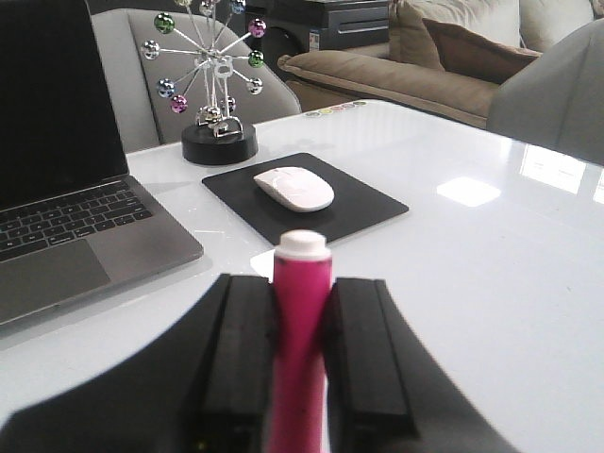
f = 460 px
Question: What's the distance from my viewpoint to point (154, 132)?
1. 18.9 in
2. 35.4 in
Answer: 2.

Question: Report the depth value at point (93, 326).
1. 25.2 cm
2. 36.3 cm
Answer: 2.

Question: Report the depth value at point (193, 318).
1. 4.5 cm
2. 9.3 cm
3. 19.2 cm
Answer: 2.

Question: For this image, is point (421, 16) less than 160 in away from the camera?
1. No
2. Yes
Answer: 2.

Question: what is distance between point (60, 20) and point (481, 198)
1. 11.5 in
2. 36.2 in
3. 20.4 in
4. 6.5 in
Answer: 3.

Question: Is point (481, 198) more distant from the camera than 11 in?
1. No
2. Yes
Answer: 2.

